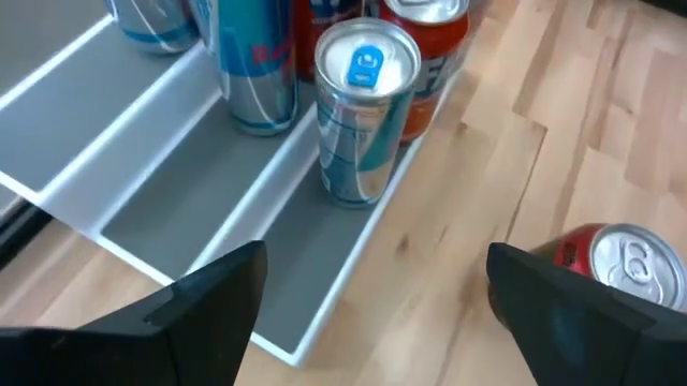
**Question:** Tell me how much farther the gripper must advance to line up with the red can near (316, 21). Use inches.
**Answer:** 6.1

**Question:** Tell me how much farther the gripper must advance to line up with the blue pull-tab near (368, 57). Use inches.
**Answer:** 3.3

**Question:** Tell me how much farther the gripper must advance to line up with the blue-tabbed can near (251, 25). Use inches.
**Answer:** 3.5

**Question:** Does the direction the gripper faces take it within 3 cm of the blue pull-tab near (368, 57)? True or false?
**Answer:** false

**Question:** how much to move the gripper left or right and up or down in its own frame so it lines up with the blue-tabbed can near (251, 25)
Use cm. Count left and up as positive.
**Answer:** (+5.6, +7.6)

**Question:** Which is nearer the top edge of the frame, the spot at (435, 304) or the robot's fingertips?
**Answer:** the robot's fingertips

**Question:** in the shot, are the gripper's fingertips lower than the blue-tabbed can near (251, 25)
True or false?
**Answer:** true

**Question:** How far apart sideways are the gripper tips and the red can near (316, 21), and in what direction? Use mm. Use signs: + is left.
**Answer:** +31

